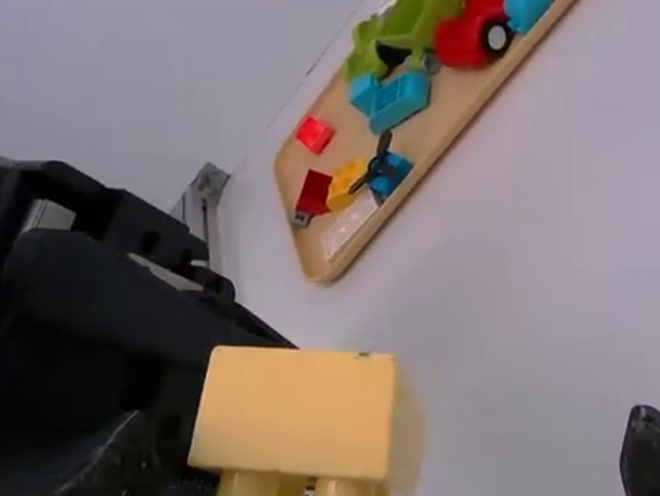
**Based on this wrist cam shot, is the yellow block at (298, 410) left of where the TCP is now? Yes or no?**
Yes

